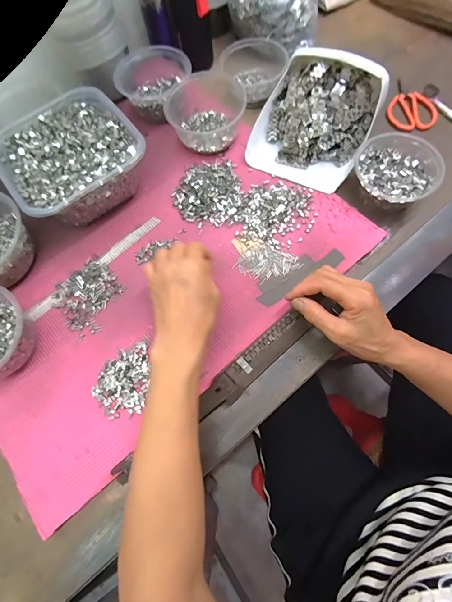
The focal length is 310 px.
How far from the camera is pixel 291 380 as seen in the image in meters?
0.359

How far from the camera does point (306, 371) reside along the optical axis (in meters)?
0.360

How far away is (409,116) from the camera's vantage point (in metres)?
0.470

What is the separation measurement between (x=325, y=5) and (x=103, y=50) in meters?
0.412

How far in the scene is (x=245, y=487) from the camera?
951 mm

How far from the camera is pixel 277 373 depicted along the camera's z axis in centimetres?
36.3

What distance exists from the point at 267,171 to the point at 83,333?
1.100 ft

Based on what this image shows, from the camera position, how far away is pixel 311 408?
18.10 inches

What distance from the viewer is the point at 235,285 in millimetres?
390

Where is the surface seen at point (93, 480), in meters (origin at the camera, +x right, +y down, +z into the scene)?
(-0.138, 0.187, 0.321)

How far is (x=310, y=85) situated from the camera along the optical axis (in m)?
0.426

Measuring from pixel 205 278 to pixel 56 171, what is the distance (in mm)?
268

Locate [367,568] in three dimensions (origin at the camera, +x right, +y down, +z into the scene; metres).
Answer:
(0.121, 0.230, 0.265)

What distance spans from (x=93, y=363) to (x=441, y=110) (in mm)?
612

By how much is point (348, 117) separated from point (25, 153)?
44.3 centimetres

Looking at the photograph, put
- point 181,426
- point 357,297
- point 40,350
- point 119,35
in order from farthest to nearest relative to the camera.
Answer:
point 119,35 → point 40,350 → point 357,297 → point 181,426

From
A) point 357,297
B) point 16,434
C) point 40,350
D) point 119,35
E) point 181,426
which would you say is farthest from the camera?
point 119,35

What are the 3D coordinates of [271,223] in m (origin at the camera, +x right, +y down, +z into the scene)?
(0.060, -0.103, 0.410)

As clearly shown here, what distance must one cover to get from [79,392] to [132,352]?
0.073 metres

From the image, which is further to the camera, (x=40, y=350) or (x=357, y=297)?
(x=40, y=350)

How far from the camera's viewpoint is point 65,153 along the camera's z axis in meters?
0.418

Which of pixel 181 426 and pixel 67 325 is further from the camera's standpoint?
pixel 67 325

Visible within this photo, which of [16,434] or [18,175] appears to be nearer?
[16,434]
